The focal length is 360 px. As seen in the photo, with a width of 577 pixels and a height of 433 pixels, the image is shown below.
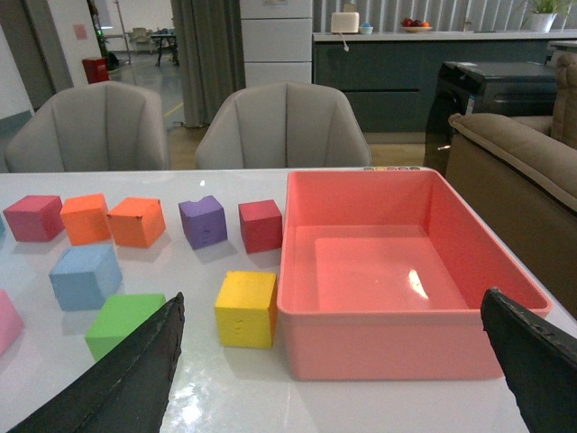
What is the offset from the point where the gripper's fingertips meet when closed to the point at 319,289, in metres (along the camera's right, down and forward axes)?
(0.034, 0.072, 0.395)

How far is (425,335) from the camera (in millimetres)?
326

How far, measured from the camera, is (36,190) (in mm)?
815

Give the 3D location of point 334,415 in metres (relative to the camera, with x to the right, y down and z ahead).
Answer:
(0.043, 0.187, 0.342)

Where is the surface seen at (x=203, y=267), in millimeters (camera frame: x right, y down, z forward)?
(-132, 71, 550)

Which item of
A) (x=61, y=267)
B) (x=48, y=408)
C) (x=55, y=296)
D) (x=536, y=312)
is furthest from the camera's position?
(x=55, y=296)

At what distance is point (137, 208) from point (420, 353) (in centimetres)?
46.8

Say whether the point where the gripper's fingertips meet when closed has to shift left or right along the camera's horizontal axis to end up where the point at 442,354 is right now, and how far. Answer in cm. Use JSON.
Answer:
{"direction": "right", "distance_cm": 13.8}

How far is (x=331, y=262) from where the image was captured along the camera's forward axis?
54.6 centimetres

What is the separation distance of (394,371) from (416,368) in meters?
0.022

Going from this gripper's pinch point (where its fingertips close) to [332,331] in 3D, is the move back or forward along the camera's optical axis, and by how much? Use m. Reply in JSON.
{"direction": "forward", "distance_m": 0.224}

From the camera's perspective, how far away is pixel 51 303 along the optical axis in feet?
1.582

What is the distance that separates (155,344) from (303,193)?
0.538 meters

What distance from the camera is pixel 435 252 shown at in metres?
0.561

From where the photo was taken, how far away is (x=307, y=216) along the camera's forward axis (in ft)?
2.074

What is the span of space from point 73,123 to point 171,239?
69.3cm

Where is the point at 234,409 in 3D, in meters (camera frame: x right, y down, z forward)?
(-0.053, 0.184, 0.350)

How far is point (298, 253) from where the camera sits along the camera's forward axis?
1.866ft

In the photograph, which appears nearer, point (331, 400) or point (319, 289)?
point (331, 400)

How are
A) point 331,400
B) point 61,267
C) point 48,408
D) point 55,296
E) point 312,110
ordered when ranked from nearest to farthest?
point 48,408
point 331,400
point 61,267
point 55,296
point 312,110

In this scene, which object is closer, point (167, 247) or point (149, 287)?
point (149, 287)

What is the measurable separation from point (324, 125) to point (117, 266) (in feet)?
2.348

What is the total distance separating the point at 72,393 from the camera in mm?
66

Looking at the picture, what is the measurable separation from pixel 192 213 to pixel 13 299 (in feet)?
0.881

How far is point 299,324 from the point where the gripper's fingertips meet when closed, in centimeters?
22.9

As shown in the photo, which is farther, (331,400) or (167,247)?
(167,247)

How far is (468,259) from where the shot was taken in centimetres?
46.3
